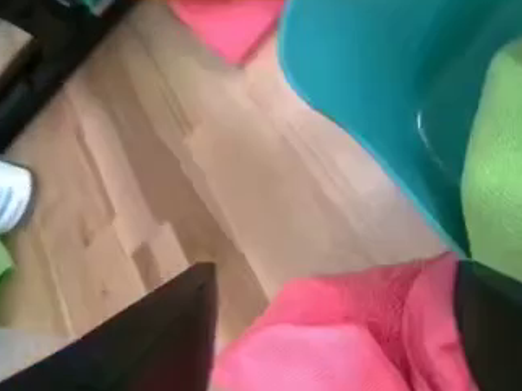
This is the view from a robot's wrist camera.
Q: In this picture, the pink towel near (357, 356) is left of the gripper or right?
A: right
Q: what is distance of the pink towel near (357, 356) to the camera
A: 249 millimeters
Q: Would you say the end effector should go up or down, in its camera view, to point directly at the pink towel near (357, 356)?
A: down
